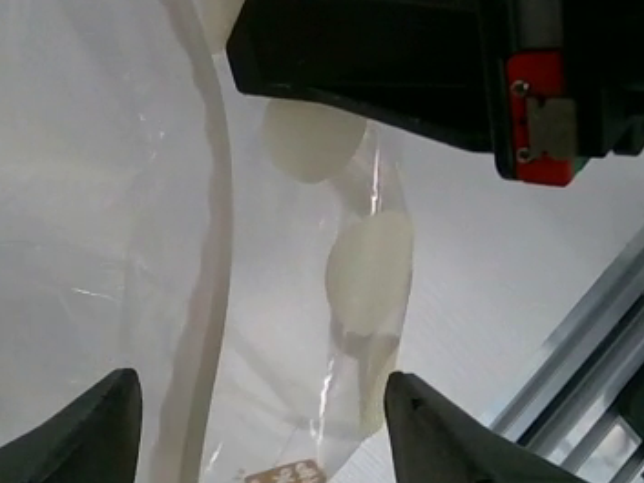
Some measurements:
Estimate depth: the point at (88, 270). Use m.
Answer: 0.323 meters
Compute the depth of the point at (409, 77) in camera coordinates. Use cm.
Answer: 14.3 centimeters
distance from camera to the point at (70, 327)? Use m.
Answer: 0.318 meters
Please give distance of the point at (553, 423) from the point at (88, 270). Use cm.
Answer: 25.8 centimeters
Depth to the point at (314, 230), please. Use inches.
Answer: 14.0 inches
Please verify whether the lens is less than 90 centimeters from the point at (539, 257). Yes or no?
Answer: Yes
